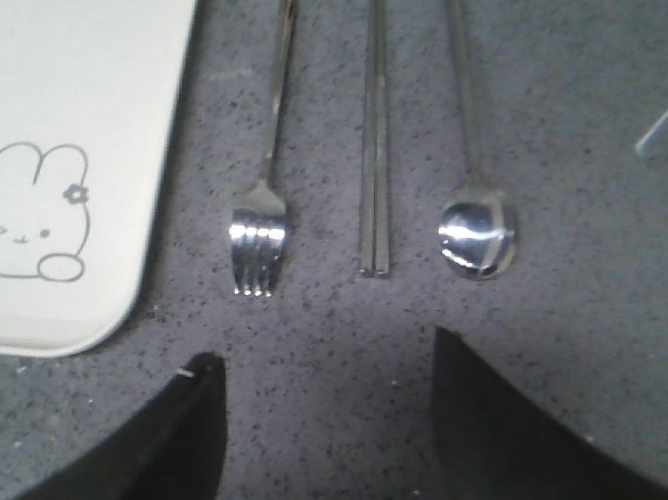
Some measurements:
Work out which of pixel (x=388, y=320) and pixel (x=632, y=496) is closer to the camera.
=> pixel (x=632, y=496)
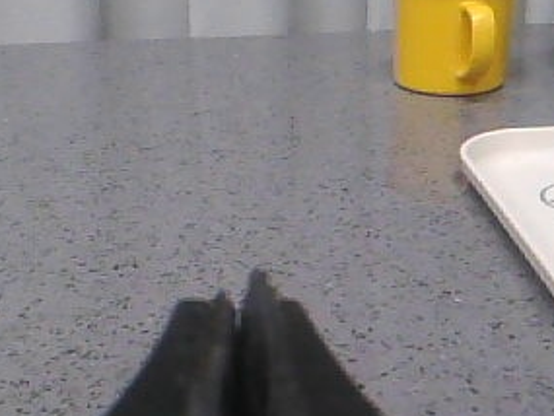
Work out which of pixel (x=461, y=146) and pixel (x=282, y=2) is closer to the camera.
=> pixel (x=461, y=146)
